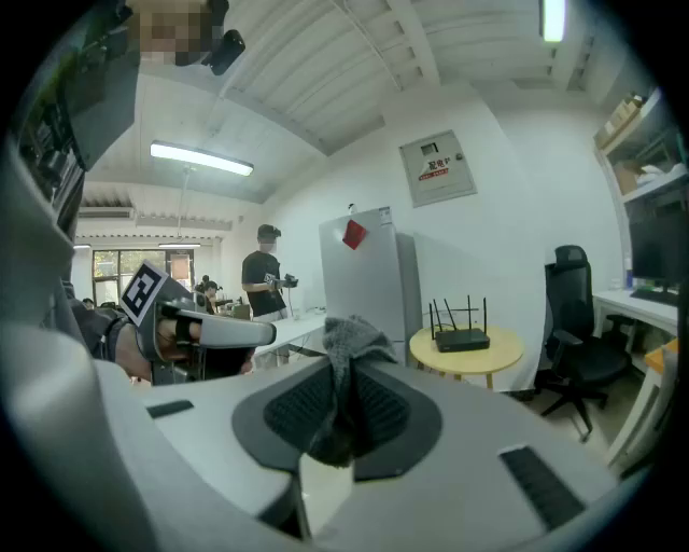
(1) Estimate the distance from the camera to the grey cloth at (x=351, y=340). I need it in inches.
Solution: The depth is 3.9 in.
(2) What distance separates the router at (x=463, y=337) from the camera, in inches?
Solution: About 26.5 in.
(3) Quick one: depth of the point at (x=426, y=159), in inches?
Solution: I'd estimate 43.1 in.
(4) Of the point at (x=263, y=173) and the point at (x=423, y=323), which one is farther from the camera?
Solution: The point at (x=263, y=173) is deeper.
(5) In terms of depth, which comes first from the camera: the point at (x=241, y=195) or the point at (x=264, y=265)?
Solution: That would be the point at (x=264, y=265).
(6) Is the point at (x=382, y=250) nearer to the camera than the point at (x=392, y=160), or the other way round?
Solution: It's the point at (x=382, y=250).
